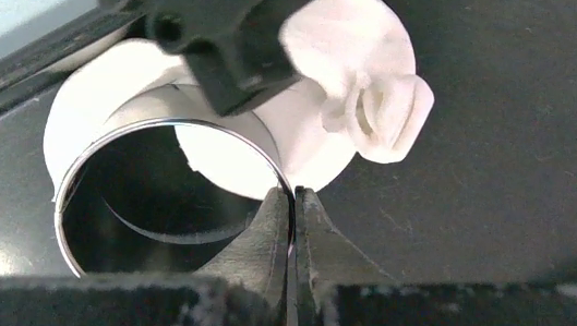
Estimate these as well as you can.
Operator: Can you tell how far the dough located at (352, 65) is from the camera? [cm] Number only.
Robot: 15
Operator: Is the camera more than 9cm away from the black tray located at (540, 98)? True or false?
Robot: true
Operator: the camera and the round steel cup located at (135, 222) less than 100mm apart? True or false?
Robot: false
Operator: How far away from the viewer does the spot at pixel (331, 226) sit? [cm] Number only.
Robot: 11
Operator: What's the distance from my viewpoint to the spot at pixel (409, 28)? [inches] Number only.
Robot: 6
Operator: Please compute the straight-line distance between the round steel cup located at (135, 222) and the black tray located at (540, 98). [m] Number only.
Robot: 0.16
